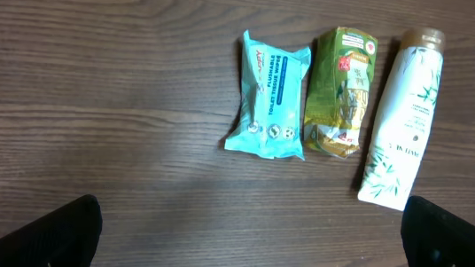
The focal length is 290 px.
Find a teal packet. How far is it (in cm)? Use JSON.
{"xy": [266, 136], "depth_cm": 28.3}
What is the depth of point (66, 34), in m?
0.280
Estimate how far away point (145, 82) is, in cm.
29.2
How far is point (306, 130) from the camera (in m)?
0.313
